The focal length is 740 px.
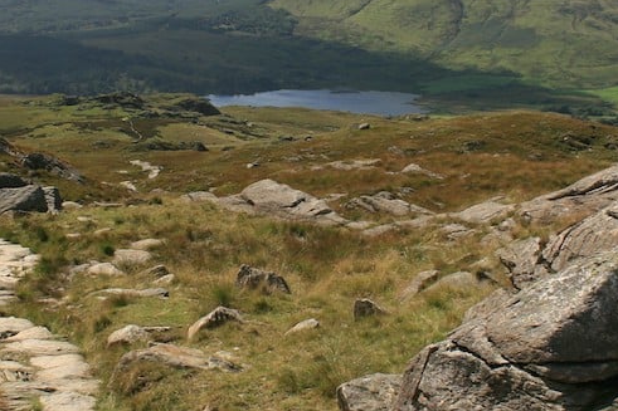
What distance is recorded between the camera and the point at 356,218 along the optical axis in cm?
3898

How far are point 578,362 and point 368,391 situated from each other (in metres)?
4.12

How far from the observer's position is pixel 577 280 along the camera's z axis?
9.28 metres

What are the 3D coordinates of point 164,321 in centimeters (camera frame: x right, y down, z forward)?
(-359, 282, 1867)

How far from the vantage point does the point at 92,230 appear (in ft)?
101

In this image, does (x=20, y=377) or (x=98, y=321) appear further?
(x=98, y=321)

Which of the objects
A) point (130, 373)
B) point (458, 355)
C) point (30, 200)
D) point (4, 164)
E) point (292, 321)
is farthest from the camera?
point (4, 164)

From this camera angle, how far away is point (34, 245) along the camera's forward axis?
28.9 m

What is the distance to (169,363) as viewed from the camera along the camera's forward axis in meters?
15.2

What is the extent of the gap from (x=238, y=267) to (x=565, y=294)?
1600cm

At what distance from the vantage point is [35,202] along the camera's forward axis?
3821 centimetres

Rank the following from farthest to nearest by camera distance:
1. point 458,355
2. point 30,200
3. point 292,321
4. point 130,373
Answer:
point 30,200, point 292,321, point 130,373, point 458,355

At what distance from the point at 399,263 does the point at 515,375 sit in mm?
14389

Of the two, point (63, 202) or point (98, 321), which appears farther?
point (63, 202)

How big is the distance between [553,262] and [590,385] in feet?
28.5

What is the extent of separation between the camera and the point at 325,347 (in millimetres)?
15631

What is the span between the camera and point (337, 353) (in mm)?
15155

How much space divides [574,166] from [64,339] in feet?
127

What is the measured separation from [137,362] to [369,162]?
55.5 metres

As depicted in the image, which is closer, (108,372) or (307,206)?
(108,372)

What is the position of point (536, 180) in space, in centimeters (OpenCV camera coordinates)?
(1399, -163, 4516)

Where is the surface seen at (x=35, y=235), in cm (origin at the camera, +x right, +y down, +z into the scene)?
(-1107, 115, 3017)

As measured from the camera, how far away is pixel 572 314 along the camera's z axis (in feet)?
29.0
